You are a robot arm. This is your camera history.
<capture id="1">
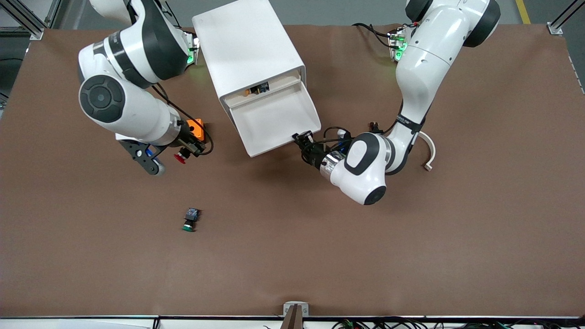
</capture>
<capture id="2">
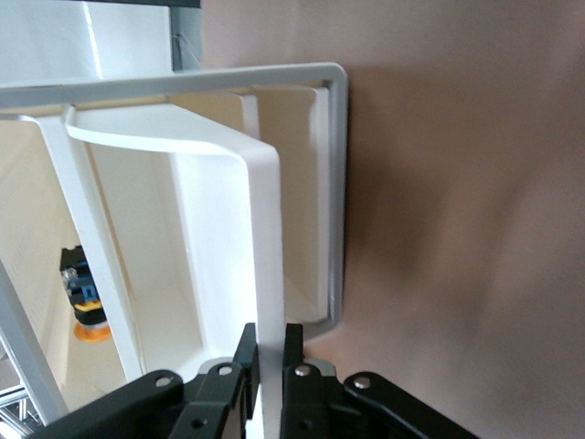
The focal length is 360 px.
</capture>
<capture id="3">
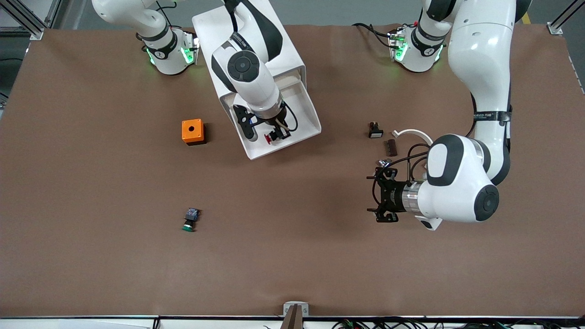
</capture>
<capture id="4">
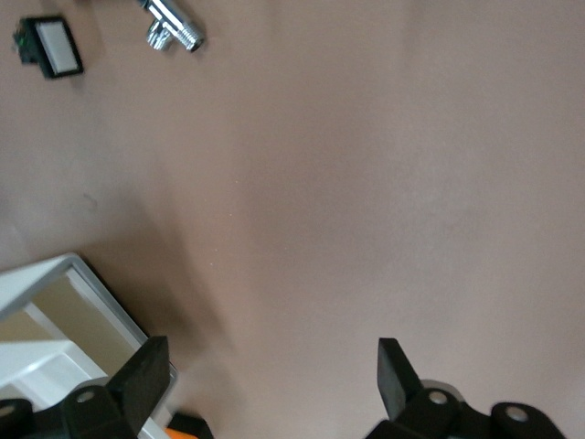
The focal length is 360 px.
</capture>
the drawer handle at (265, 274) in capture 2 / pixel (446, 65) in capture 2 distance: 18.1 centimeters
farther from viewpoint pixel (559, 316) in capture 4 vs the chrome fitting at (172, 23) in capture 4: pixel (559, 316) in capture 4
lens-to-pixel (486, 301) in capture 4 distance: 33.7 centimeters
